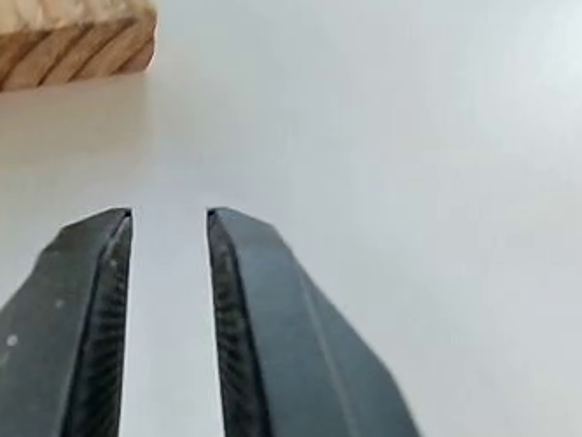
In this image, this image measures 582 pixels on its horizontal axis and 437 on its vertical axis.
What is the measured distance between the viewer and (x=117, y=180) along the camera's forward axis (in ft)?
0.419

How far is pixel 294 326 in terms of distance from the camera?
0.065 m

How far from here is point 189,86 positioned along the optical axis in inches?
5.83

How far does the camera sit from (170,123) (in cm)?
14.1

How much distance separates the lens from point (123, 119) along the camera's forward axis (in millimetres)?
136

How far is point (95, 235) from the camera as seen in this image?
0.078m

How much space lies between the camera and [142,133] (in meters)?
0.136

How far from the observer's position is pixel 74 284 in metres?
0.066

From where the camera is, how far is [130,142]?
5.26 inches
